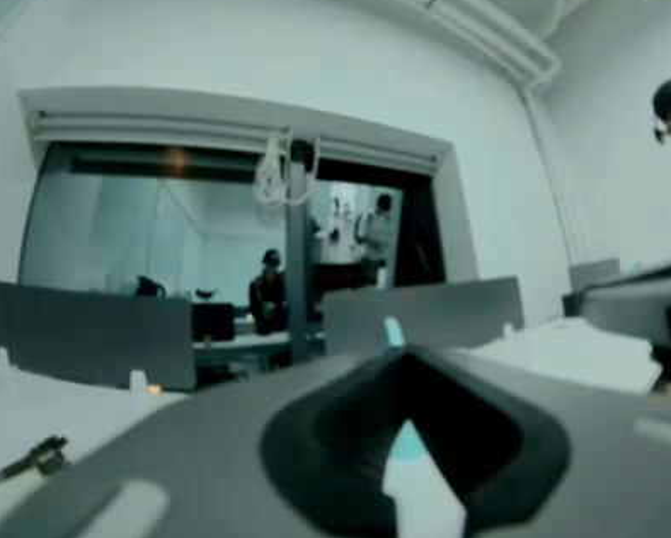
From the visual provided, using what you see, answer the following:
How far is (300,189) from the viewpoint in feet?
3.825

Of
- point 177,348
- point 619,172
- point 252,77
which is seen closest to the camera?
point 177,348

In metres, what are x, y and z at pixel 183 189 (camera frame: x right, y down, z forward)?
(-0.865, -0.401, 1.354)

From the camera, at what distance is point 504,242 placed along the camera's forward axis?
1159 mm

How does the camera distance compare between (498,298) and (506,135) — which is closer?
(498,298)

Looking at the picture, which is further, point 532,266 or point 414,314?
point 532,266

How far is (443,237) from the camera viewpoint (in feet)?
4.283

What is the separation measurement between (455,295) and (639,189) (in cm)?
181.7

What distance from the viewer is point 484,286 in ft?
2.765

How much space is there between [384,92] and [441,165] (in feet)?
1.720

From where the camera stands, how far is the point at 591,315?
0.094 metres

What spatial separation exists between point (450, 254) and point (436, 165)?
0.531 meters

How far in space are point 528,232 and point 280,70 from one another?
1.628 metres

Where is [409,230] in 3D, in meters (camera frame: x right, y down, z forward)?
(0.451, -0.231, 1.518)

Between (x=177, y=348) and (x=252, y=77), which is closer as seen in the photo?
(x=177, y=348)

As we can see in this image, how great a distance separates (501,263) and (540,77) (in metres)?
1.937

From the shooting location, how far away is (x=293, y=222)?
44.81 inches

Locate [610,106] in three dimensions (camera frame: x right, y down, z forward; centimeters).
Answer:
(208.1, -120.6, 98.0)

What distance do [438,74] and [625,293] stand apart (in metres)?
1.857

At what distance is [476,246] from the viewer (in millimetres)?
1088

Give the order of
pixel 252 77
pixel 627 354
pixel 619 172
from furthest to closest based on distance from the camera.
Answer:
pixel 619 172, pixel 252 77, pixel 627 354

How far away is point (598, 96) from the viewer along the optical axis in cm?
104.3

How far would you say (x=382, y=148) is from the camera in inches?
48.83
